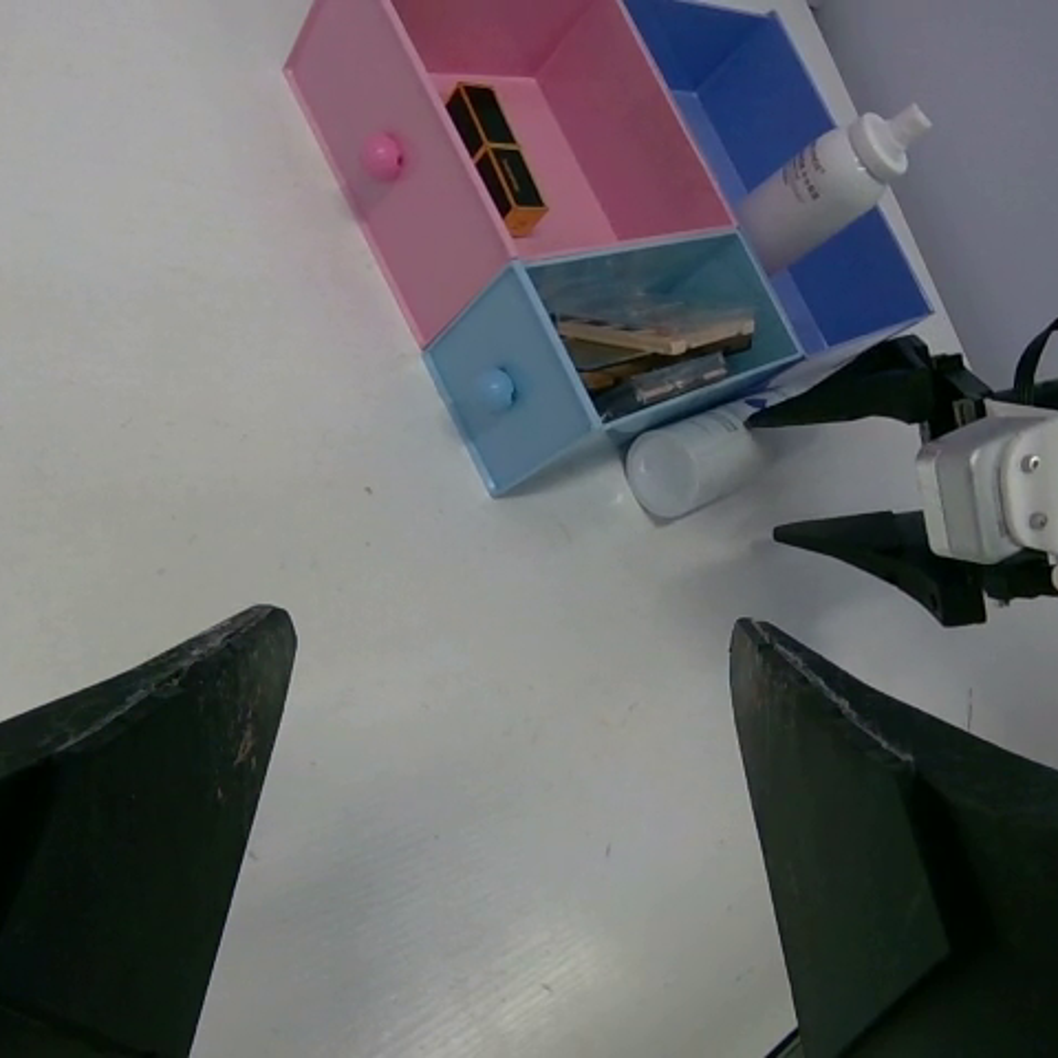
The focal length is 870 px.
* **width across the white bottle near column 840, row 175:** 4 centimetres
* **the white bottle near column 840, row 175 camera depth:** 42 centimetres
